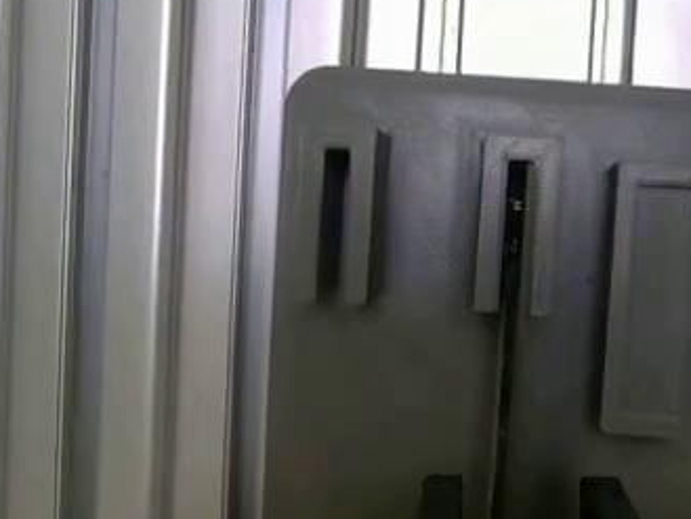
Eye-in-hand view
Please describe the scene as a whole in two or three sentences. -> A dark grey panel with a rounded corner lies on a silvery surface marked by long parallel grooves. The panel carries two narrow raised slot frames and, at the right, part of a raised rectangular frame, while a thin, dark strip runs from the middle slot towards the bottom of the view. Two black tips, likely those of the gripper, are visible at the lower edge, and the surface beyond the panel is brightly lit.
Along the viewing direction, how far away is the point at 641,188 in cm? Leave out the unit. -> 16.7
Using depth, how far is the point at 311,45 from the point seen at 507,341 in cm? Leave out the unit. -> 8.1
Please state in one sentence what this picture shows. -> The picture shows a close view of a dark grey panel with raised, slotted features, resting on a ribbed, metallic-looking surface.
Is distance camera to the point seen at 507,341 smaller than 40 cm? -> Yes
